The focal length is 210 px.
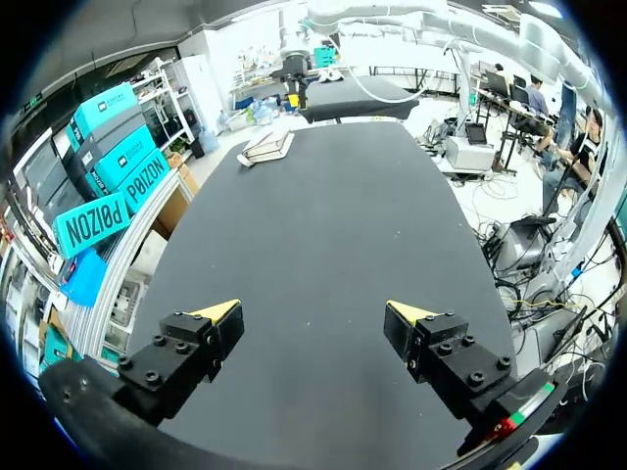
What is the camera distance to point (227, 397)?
211 millimetres

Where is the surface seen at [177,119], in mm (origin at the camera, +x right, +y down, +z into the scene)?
(-2348, -1976, 2634)

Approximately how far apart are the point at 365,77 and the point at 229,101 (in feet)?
11.334

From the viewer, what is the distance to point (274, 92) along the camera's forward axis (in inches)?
143.43

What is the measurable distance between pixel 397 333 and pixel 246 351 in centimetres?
25.1

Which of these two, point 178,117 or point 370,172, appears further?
point 178,117

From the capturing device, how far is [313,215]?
41.9cm

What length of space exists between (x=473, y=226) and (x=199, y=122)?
423.9 centimetres

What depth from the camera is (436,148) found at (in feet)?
5.347

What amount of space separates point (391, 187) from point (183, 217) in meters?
0.565

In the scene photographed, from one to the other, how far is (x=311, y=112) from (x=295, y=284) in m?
1.031

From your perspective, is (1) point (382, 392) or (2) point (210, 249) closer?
(1) point (382, 392)

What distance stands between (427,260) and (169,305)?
49.1 centimetres

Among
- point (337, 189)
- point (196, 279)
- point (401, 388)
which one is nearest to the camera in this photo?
point (401, 388)

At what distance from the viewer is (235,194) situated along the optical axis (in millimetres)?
537

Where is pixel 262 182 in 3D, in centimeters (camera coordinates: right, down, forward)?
(-14.0, -14.0, 54.6)

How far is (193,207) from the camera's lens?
550 mm

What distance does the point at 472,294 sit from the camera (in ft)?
0.791

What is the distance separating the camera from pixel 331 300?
0.294 metres

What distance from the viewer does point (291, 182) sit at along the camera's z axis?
515mm

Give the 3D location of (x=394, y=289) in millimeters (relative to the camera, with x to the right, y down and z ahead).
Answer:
(120, 83, 284)

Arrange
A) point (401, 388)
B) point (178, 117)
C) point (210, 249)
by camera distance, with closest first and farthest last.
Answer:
point (401, 388)
point (210, 249)
point (178, 117)

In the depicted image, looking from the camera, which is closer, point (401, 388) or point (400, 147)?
point (401, 388)
